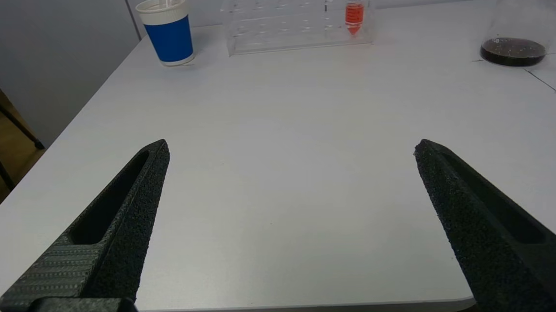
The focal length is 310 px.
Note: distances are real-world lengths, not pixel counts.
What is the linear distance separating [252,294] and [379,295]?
0.280ft

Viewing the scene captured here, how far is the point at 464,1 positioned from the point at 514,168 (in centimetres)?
51.6

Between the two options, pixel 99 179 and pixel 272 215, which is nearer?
pixel 272 215

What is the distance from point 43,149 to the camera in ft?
5.843

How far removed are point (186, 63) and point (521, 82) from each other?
0.482 m

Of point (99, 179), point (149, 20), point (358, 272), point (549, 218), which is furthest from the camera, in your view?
point (149, 20)

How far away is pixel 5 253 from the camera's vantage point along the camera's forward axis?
258 millimetres

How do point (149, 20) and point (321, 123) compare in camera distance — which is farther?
point (149, 20)

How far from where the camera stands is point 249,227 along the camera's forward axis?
0.258m

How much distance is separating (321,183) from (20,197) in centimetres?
30.5

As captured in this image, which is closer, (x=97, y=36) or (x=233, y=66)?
(x=233, y=66)

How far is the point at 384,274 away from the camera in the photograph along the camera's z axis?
21.9cm

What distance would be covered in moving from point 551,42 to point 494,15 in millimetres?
78

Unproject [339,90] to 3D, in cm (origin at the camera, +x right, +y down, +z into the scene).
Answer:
(8.1, -8.7, 41.5)

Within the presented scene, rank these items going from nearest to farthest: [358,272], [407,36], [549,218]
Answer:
[358,272] < [549,218] < [407,36]

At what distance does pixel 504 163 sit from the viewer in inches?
11.48

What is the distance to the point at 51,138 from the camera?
2.980ft

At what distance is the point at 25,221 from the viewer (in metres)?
0.284

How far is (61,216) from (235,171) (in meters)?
0.169

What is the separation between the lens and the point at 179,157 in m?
0.335

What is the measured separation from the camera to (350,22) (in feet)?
1.666

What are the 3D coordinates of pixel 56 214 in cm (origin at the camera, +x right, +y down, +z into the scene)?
(-21.1, 5.5, 28.8)

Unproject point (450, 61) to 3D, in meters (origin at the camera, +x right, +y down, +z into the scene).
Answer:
(0.245, -0.135, 0.453)
